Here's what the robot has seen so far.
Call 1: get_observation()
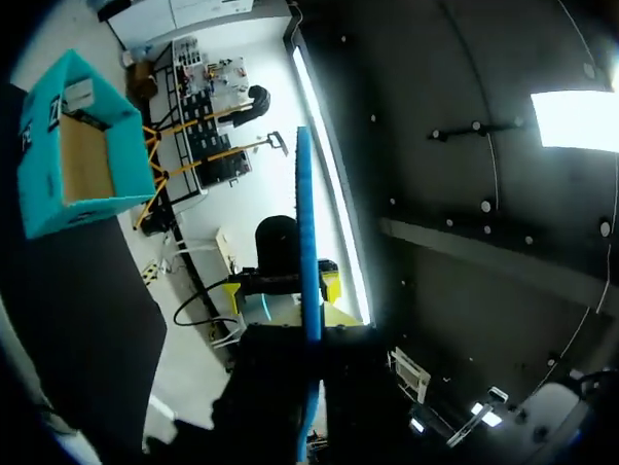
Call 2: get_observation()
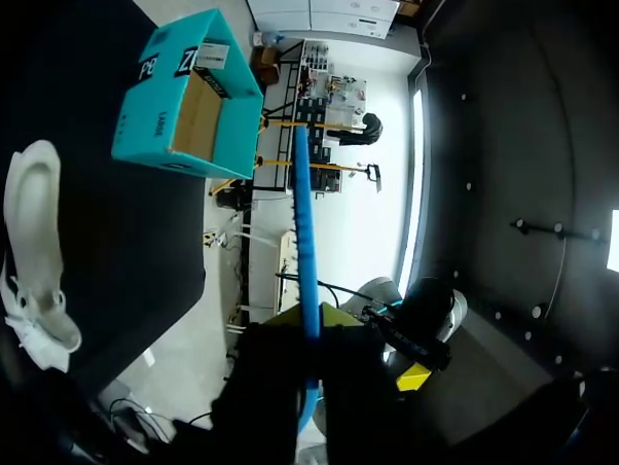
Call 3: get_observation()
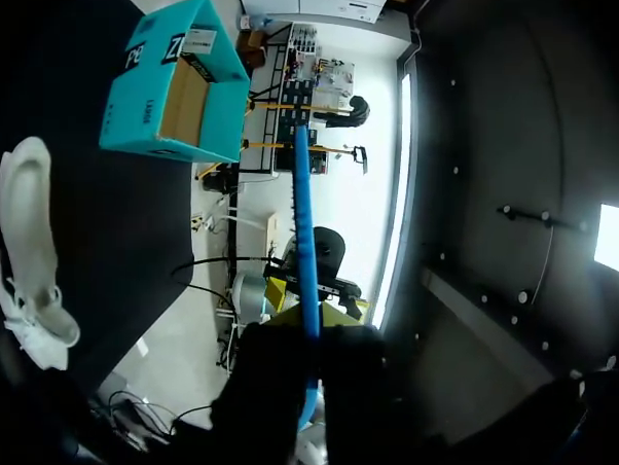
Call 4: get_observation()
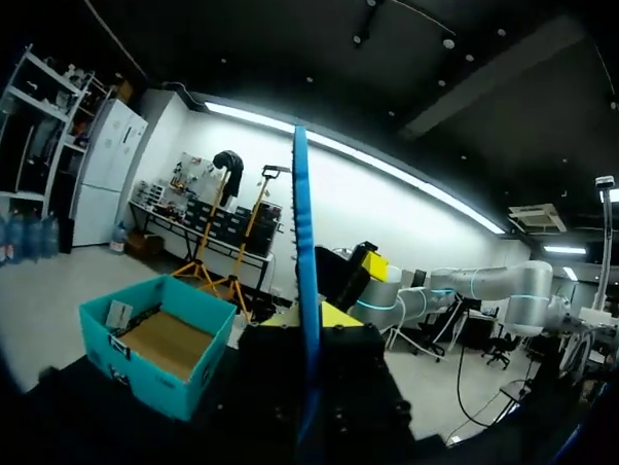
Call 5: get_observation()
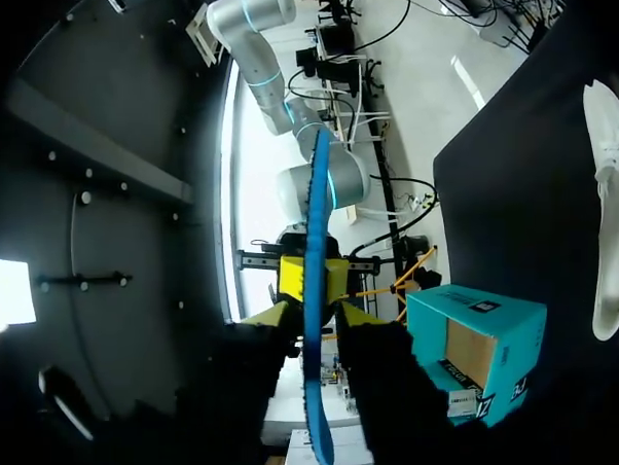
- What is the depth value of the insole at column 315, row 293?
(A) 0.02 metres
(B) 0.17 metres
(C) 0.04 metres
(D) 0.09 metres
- D
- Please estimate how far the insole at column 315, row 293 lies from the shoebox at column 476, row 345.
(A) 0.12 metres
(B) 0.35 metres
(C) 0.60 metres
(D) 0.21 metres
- C
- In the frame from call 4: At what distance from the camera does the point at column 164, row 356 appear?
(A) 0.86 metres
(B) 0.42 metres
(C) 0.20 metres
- B
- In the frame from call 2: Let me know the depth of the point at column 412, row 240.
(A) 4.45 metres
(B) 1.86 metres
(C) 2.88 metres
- C
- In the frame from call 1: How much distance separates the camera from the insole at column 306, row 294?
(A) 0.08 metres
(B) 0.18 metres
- A
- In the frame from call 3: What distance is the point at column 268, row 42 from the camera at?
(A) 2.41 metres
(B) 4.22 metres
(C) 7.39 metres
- A
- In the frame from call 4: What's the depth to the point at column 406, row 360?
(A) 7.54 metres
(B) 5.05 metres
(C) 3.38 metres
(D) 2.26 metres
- D
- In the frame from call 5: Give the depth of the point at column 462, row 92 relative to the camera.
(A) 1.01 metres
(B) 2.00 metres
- A
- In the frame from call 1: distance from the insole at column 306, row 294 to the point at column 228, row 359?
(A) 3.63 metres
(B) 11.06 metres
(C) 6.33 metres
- A
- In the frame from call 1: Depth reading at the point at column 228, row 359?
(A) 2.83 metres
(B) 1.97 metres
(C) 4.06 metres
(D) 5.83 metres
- A
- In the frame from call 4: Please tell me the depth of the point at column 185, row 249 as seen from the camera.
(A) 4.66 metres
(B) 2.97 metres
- B
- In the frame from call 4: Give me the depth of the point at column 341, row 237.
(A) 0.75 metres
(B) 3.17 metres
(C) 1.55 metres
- B
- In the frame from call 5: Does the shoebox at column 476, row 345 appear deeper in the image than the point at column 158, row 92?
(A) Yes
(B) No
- B
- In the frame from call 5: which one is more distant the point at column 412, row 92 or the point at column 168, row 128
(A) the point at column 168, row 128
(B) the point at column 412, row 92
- A
